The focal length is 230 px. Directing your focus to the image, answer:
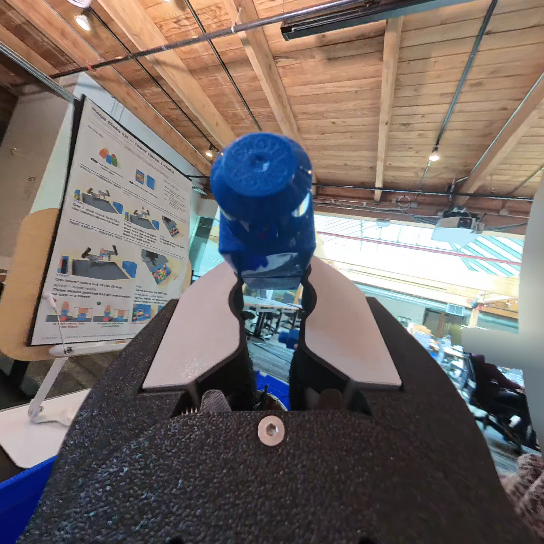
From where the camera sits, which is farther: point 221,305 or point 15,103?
point 15,103

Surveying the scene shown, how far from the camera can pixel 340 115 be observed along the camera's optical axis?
296.4cm

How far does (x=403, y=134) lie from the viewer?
297.3 centimetres

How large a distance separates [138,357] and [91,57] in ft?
15.549

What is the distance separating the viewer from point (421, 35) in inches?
76.22

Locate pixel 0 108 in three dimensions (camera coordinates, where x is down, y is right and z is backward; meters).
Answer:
(-2.986, -4.947, -4.158)

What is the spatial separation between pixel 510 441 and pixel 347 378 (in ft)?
15.179

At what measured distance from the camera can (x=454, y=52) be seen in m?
1.992

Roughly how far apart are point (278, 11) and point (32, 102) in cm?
451.2

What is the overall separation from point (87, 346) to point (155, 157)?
44.2 centimetres

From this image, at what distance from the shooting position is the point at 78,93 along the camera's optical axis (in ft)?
11.371

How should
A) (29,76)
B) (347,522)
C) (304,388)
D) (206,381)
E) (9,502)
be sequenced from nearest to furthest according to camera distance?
1. (347,522)
2. (206,381)
3. (304,388)
4. (9,502)
5. (29,76)

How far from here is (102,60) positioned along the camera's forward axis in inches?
122.08

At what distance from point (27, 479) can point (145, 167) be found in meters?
0.540

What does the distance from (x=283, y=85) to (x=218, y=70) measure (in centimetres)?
83.2

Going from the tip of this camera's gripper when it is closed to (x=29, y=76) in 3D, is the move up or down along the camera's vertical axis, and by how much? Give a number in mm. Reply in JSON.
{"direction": "up", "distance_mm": 3021}

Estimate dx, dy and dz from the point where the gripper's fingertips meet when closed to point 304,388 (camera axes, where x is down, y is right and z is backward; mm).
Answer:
(106, 27, -46)

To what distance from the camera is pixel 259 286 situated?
0.419 feet

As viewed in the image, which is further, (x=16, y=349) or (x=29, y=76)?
(x=29, y=76)

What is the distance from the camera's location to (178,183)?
2.045 ft

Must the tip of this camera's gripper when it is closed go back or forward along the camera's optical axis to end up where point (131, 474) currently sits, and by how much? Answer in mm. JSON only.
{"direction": "back", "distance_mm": 100}

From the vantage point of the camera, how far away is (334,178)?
173.81 inches

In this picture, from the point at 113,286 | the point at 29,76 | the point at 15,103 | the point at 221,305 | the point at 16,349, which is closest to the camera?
the point at 221,305

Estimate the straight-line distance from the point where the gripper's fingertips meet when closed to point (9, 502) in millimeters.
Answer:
335

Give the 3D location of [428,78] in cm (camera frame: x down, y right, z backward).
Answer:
(-190.5, 154.7, -225.1)

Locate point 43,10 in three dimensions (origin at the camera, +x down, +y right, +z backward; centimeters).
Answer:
(-295.3, -257.8, -257.8)

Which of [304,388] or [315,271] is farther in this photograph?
[304,388]
